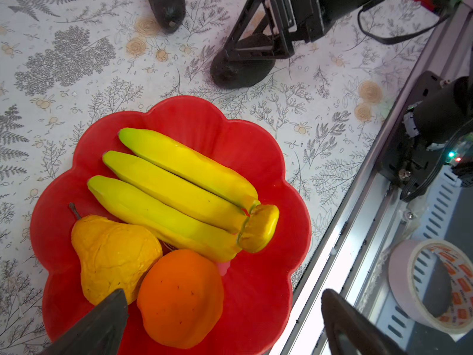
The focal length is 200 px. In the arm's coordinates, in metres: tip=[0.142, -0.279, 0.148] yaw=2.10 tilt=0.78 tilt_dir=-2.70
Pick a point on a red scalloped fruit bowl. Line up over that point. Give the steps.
Red scalloped fruit bowl: pixel (256, 147)
Going straight down, the gripper lands at: (220, 271)
Offset right in the picture ≈ 0.039 m
Offset up in the picture ≈ 0.118 m
Picture right, in the arm's axes = (cos(yaw), sin(yaw)) = (cos(2.10), sin(2.10)) = (-0.505, 0.863)
Picture up, in the arm's axes = (-sin(yaw), cos(yaw)) = (-0.863, -0.505)
Move = offset right * picture right + offset up * picture up = 0.039 * (-0.505, 0.863) + 0.118 * (-0.863, -0.505) = (-0.122, -0.026) m
Target = tip + move = (0.142, -0.279) + (-0.122, -0.026) = (0.020, -0.305) m
Length of the move = sqrt((-0.122)^2 + (-0.026)^2) = 0.125 m
Lined up to begin with (within 0.02 m)? 0.125 >= 0.02, so no
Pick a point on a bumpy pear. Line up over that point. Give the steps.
Bumpy pear: pixel (113, 255)
Going straight down, the gripper lands at: (220, 271)
Offset right in the picture ≈ -0.088 m
Offset up in the picture ≈ 0.014 m
Picture right, in the arm's axes = (cos(yaw), sin(yaw)) = (cos(2.10), sin(2.10)) = (-0.505, 0.863)
Picture up, in the arm's axes = (-sin(yaw), cos(yaw)) = (-0.863, -0.505)
Move = offset right * picture right + offset up * picture up = -0.088 * (-0.505, 0.863) + 0.014 * (-0.863, -0.505) = (0.032, -0.083) m
Target = tip + move = (0.142, -0.279) + (0.032, -0.083) = (0.174, -0.362) m
Length of the move = sqrt(0.032^2 + (-0.083)^2) = 0.089 m
Lined up to begin with (within 0.02 m)? 0.089 >= 0.02, so no
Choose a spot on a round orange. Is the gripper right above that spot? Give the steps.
Round orange: pixel (179, 298)
Going straight down, the gripper lands at: (220, 271)
Offset right in the picture ≈ -0.032 m
Offset up in the picture ≈ -0.015 m
Picture right, in the arm's axes = (cos(yaw), sin(yaw)) = (cos(2.10), sin(2.10)) = (-0.505, 0.863)
Picture up, in the arm's axes = (-sin(yaw), cos(yaw)) = (-0.863, -0.505)
Move = offset right * picture right + offset up * picture up = -0.032 * (-0.505, 0.863) + (-0.015) * (-0.863, -0.505) = (0.029, -0.020) m
Target = tip + move = (0.142, -0.279) + (0.029, -0.020) = (0.171, -0.299) m
Length of the move = sqrt(0.029^2 + (-0.020)^2) = 0.035 m
Lined up (within 0.02 m)? 0.035 >= 0.02, so no
